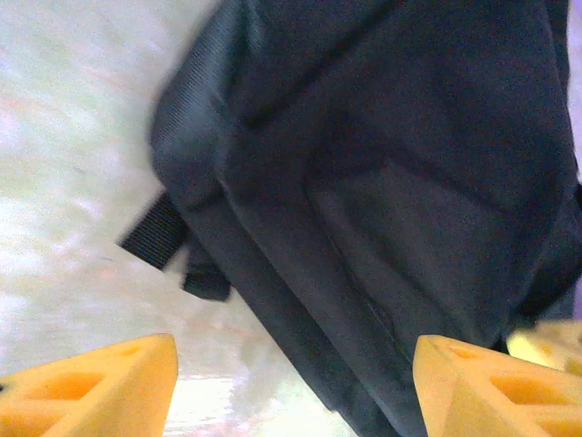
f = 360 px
Estimate the distance between the camera and the surface at (411, 397). I need it in mm. Use a full sentence.
Seen from the camera, the surface at (411, 397) lies at a depth of 194 millimeters.
Which one's further back, the surface at (280, 381) or the surface at (97, 113)? Use a full sentence.
Of the surface at (280, 381) and the surface at (97, 113), the camera is farther from the surface at (280, 381).
Is the gap between the camera and the surface at (195, 405) smaller than 89 millimeters? Write 1 for yes and 0 for no.
0
Estimate how far the surface at (280, 381) lies from the surface at (195, 405) in the physical scene. I need it in mm. Use a full sentence.
As the crow flies, the surface at (195, 405) to the surface at (280, 381) is 58 millimeters.
Quick one: depth of the surface at (19, 400)? I need it in mm. Use a full sentence.
Seen from the camera, the surface at (19, 400) lies at a depth of 61 millimeters.
i need the depth for the surface at (399, 381)
I need it in mm. Use a full sentence.
In camera coordinates, the surface at (399, 381) has a depth of 189 millimeters.
Tell me how far into the scene the surface at (410, 403) sits, measured from the camera. I need it in mm. Use a full sentence.
Relative to the camera, the surface at (410, 403) sits at a depth of 195 millimeters.
